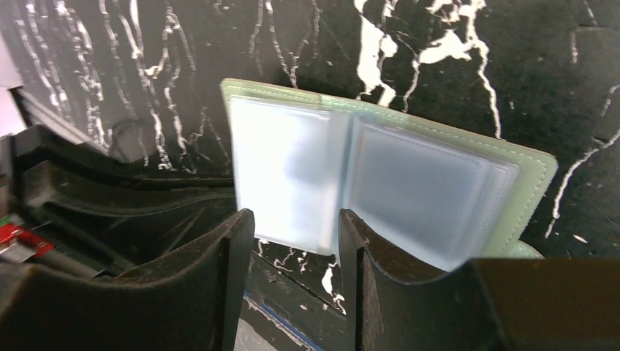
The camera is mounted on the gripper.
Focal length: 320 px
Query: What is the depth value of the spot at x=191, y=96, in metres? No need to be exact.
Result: approx. 0.24 metres
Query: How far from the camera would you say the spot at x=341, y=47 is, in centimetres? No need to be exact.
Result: approx. 15 centimetres
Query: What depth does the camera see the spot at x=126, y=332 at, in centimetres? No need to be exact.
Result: approx. 5 centimetres
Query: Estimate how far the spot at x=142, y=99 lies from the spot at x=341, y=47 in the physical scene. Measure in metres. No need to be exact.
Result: approx. 0.21 metres
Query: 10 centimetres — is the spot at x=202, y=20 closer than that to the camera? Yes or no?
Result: no
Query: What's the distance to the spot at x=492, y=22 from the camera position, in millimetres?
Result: approx. 109 millimetres
